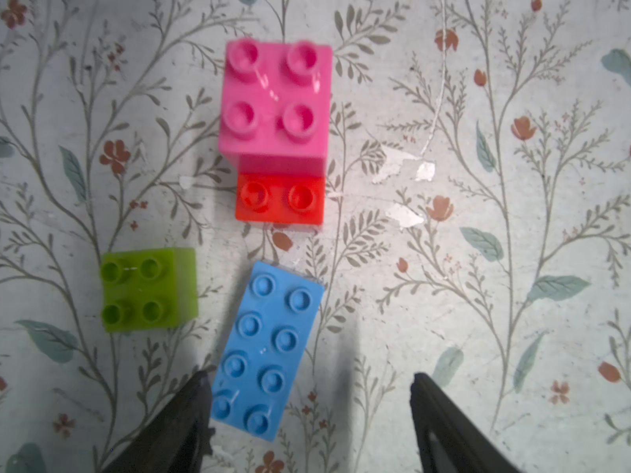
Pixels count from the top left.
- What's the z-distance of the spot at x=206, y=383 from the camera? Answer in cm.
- I'd say 8.7 cm.
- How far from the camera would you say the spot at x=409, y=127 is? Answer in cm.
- Around 13.4 cm.
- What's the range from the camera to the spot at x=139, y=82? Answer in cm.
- Close to 13.8 cm.
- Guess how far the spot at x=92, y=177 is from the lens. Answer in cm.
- Roughly 13.6 cm.
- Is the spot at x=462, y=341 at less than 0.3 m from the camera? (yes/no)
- Yes.
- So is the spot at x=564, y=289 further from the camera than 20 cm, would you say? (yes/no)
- No.
